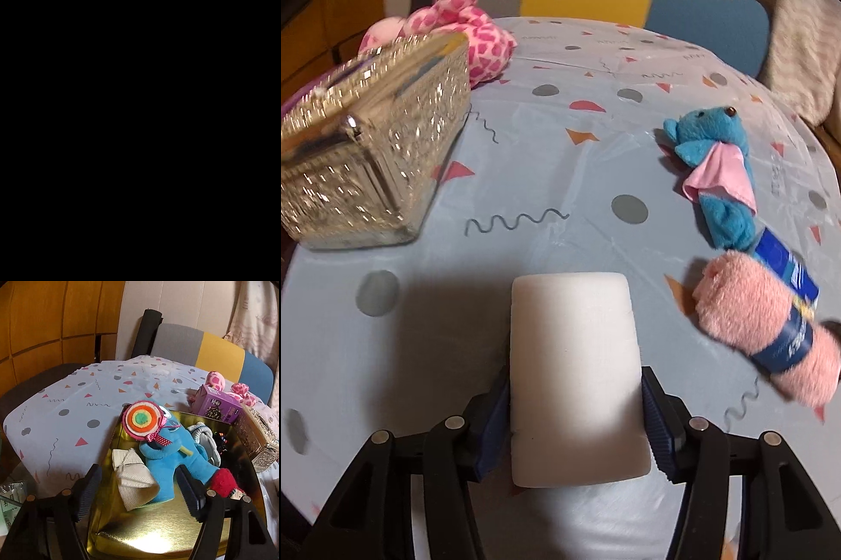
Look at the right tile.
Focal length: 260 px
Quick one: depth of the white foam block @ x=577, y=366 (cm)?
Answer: 9.9 cm.
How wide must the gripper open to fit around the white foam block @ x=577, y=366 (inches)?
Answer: 2.0 in.
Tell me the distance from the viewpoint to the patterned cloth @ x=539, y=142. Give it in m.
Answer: 0.187 m.
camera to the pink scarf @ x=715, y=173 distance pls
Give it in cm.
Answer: 16.4 cm.
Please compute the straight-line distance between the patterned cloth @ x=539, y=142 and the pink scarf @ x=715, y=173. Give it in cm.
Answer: 14.2 cm.
